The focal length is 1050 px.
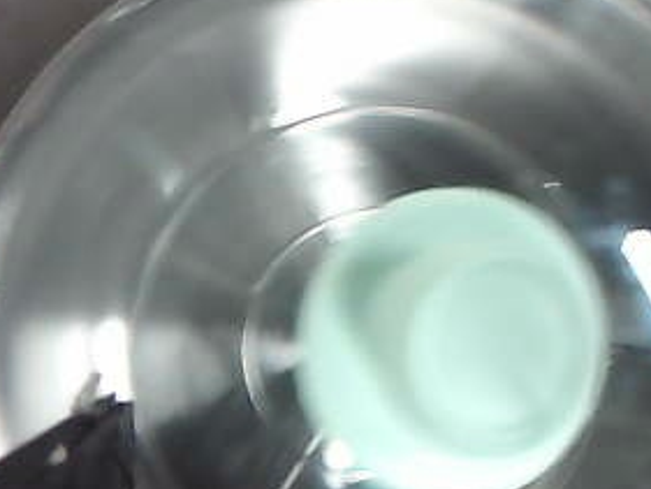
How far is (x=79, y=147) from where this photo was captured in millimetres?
184

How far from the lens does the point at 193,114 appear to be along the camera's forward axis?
0.194 m

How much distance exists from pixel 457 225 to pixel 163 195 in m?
0.068

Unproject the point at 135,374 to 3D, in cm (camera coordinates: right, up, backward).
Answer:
(-3.5, -2.4, -20.5)

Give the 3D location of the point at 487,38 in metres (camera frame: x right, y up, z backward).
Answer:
(0.031, 0.040, -0.198)

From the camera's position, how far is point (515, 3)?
0.632ft

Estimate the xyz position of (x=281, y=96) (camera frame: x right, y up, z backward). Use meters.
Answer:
(-0.008, 0.029, -0.204)

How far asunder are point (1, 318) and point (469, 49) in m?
0.096

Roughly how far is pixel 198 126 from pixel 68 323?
0.135ft

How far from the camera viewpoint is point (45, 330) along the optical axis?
190mm

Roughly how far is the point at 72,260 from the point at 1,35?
155 millimetres

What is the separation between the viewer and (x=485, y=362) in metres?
0.142

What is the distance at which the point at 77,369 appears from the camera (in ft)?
0.644

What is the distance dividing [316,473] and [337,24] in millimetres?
87

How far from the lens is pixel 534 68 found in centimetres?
19.9

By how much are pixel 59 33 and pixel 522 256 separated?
220 mm

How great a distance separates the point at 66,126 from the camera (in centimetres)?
18.0

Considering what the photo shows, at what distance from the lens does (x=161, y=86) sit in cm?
18.8
